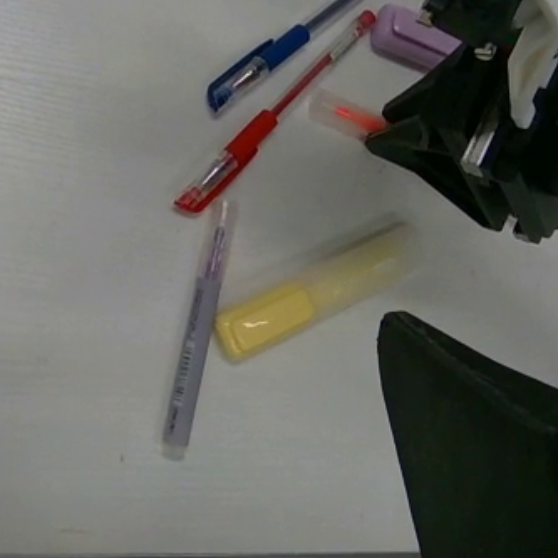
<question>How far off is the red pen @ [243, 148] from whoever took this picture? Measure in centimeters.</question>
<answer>31.0 centimeters.</answer>
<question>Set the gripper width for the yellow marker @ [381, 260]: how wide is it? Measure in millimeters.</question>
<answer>27 millimeters.</answer>
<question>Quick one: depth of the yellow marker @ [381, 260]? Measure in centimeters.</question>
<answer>33.3 centimeters.</answer>
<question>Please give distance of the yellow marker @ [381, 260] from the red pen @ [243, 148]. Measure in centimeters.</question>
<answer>9.2 centimeters.</answer>
